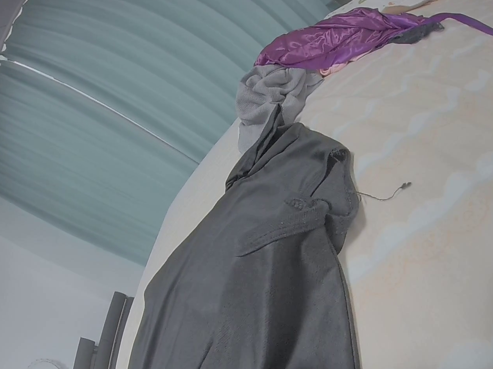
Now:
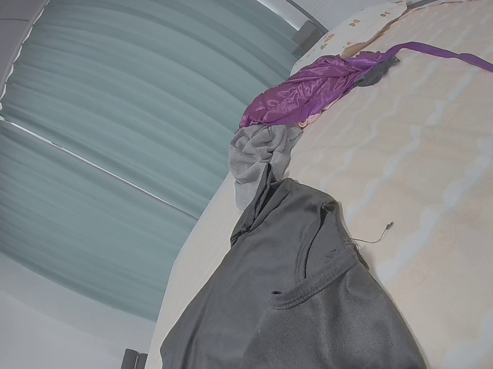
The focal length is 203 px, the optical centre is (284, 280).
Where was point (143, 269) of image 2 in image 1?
[138, 211]
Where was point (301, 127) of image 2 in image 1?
[322, 74]
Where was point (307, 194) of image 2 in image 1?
[316, 140]
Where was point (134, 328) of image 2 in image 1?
[124, 271]
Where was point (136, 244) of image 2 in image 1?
[133, 185]
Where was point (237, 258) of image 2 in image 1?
[230, 204]
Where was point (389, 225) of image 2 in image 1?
[405, 185]
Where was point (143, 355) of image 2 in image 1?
[130, 299]
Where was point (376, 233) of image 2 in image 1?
[388, 191]
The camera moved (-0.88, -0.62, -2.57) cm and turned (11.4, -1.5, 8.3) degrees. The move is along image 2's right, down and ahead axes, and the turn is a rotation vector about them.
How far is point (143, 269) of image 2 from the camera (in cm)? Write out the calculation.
Same point in image 1: (138, 211)
Lens distortion: too large to triangulate
Depth by eye: about 192.3 cm
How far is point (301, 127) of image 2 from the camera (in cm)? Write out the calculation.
Same point in image 1: (322, 74)
Lens distortion: too large to triangulate
Depth by eye: about 42.1 cm
